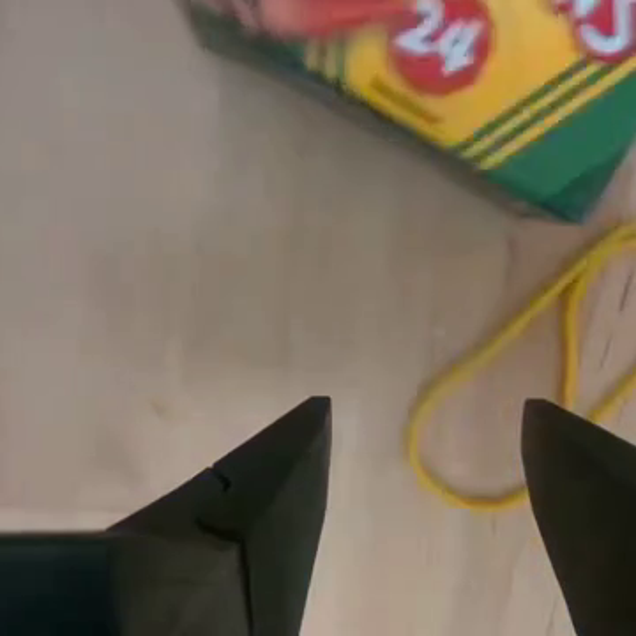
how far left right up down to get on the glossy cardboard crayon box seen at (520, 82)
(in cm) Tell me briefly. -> The offset is 1.0 centimeters to the right and 5.9 centimeters up.
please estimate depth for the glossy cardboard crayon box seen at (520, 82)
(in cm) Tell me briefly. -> I'd say 8.6 centimeters.
